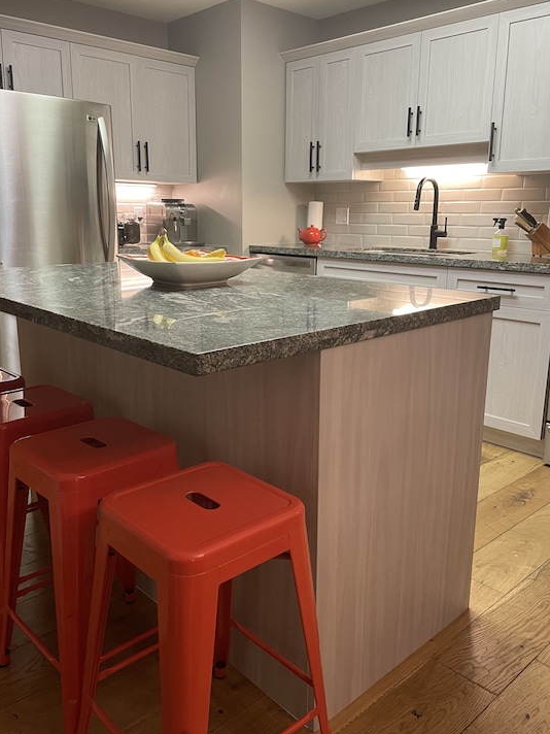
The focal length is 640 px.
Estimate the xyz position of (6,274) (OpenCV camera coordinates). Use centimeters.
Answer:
(-90, -31, 214)

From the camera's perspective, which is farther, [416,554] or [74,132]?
[74,132]

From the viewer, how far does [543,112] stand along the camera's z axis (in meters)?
3.21

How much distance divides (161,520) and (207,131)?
3.94 meters

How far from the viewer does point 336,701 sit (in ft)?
4.96

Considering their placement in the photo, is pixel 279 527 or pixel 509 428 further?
pixel 509 428

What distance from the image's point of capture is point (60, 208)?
354cm

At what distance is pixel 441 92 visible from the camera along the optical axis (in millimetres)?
3606

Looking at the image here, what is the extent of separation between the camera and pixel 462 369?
1671 mm

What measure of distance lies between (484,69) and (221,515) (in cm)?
317

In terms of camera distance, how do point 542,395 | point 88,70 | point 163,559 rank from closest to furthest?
point 163,559 → point 542,395 → point 88,70

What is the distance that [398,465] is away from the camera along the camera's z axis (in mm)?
1547

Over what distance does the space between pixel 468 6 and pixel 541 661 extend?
3.19 meters

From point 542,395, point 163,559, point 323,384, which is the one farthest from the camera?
point 542,395

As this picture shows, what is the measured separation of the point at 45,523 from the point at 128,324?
1.22 metres

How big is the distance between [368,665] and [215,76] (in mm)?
3967

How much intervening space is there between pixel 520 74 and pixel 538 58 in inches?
4.2

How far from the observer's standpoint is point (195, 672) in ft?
3.45

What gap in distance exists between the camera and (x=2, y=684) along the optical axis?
159 cm

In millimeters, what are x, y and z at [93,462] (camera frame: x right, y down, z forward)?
(-387, 203, 1357)

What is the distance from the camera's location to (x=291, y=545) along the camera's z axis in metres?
1.18

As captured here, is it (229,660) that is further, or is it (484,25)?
(484,25)

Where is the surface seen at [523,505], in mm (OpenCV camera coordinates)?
(1019, 567, 2619)
